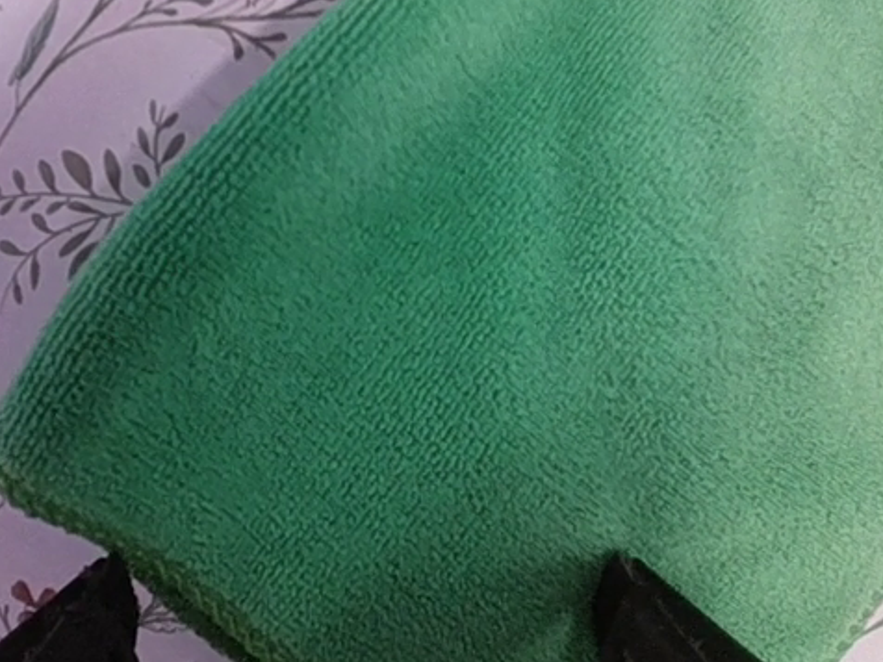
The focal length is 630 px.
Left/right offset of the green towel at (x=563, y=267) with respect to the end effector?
Should be 3.0 cm to the right.
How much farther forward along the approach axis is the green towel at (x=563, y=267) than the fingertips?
About 2.4 cm.
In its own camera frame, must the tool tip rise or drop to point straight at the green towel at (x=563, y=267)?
It has to go up to point at the green towel at (x=563, y=267).
